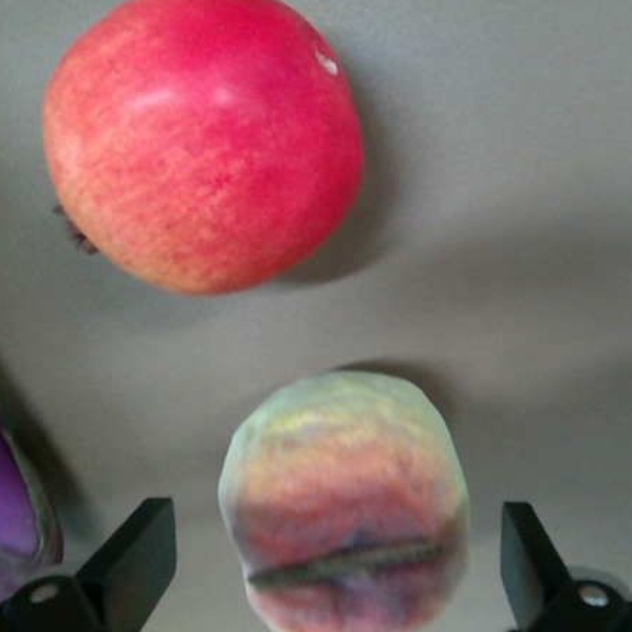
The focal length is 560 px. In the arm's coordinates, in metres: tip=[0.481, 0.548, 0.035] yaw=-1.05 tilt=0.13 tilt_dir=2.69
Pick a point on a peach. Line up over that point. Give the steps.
Peach: at (345, 519)
Going straight down, the gripper lands at: (343, 514)
Offset right in the image: about 0.005 m
Offset up in the image: about 0.013 m
Image right, in the arm's axes = (cos(yaw), sin(yaw)) = (cos(-1.05), sin(-1.05)) = (0.498, -0.867)
Image up, in the arm's axes = (-sin(yaw), cos(yaw)) = (0.867, 0.498)
Move = offset right * image right + offset up * image up = 0.005 * (0.498, -0.867) + 0.013 * (0.867, 0.498) = (0.014, 0.002) m
New position = tip + move = (0.481, 0.548) + (0.014, 0.002) = (0.495, 0.550) m
Length of the move = sqrt(0.014^2 + 0.002^2) = 0.014 m
Already lined up (within 0.02 m)? 0.014 < 0.02, so yes
